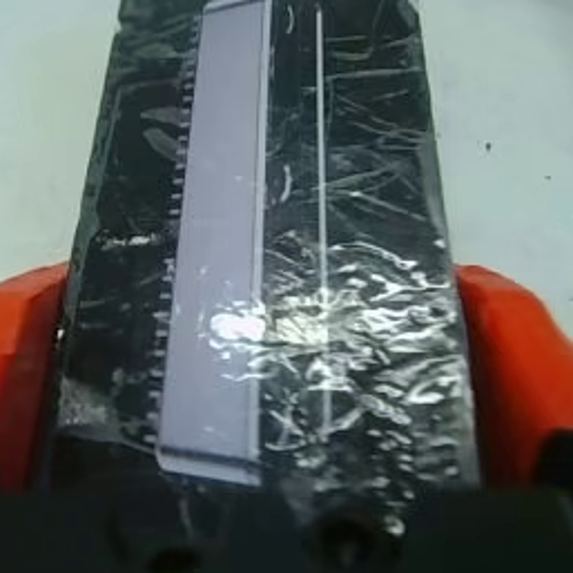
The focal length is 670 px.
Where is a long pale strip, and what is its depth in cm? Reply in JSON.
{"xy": [217, 208], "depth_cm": 11.3}
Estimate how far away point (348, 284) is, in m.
0.104
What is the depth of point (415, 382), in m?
0.096
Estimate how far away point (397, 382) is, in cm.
9.6
